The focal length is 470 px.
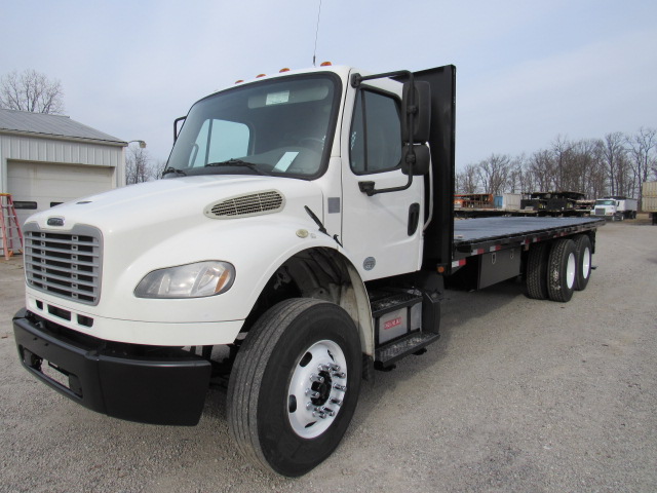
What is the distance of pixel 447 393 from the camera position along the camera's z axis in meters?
3.96

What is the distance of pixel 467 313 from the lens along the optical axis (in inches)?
270

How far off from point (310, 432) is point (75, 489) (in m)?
1.34

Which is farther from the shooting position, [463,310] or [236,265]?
[463,310]

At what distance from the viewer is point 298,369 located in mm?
2678

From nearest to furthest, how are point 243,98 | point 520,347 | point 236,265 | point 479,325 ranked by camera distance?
point 236,265
point 243,98
point 520,347
point 479,325

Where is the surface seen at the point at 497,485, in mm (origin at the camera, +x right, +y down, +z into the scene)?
(960, 1357, 2686)

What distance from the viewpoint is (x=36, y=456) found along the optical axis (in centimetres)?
297

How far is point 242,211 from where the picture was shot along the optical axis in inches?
106

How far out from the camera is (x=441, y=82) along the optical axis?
4055mm

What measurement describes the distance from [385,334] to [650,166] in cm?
8527

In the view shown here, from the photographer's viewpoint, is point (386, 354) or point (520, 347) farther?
point (520, 347)

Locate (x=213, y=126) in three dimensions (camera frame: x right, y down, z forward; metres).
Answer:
(-0.91, -0.94, 3.71)

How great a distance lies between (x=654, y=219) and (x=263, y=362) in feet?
139

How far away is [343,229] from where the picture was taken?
3248 millimetres

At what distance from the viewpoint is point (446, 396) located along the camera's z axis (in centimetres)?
389

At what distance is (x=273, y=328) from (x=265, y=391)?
32 centimetres

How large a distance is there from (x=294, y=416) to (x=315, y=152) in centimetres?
167

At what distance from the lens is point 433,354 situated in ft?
16.3

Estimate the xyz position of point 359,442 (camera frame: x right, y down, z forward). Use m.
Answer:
(0.21, 1.31, 3.16)

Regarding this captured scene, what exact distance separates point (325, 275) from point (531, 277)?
5379mm

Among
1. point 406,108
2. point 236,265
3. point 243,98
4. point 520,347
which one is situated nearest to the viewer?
point 236,265

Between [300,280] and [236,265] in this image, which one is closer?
[236,265]
